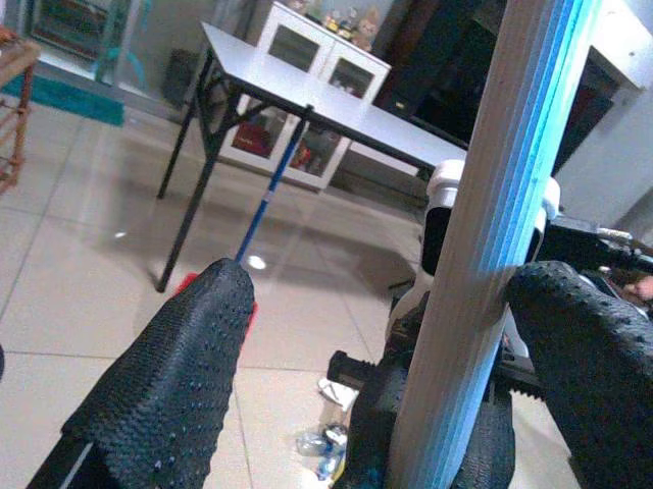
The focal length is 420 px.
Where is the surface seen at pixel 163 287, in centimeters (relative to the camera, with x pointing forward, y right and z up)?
(119.5, -47.9, -13.3)

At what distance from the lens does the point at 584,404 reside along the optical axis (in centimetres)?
7.1

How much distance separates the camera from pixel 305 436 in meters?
1.108

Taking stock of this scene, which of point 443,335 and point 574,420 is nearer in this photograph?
point 574,420

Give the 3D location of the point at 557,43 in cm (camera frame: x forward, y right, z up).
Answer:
(8.0, 4.5, 3.9)

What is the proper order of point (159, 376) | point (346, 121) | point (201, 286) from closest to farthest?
1. point (159, 376)
2. point (201, 286)
3. point (346, 121)

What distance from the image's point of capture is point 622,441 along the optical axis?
2.57 inches

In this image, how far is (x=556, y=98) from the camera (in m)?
0.083

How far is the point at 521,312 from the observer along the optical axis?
8.8 centimetres

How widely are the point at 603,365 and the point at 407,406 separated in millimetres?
56

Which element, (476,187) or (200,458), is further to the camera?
(476,187)

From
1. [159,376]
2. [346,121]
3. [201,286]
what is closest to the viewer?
[159,376]

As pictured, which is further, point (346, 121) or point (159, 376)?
point (346, 121)

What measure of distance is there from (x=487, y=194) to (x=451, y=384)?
49mm

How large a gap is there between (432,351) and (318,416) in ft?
3.767

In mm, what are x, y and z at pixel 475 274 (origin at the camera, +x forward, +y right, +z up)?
(91, 33, -7)

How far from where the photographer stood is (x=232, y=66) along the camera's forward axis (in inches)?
41.97

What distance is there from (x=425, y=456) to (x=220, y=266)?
73mm

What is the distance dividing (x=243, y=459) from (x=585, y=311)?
111.0cm

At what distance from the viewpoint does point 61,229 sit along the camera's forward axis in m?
1.196

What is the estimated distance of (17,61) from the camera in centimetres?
105.7

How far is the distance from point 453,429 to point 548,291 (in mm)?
46

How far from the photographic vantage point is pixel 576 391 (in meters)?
0.073
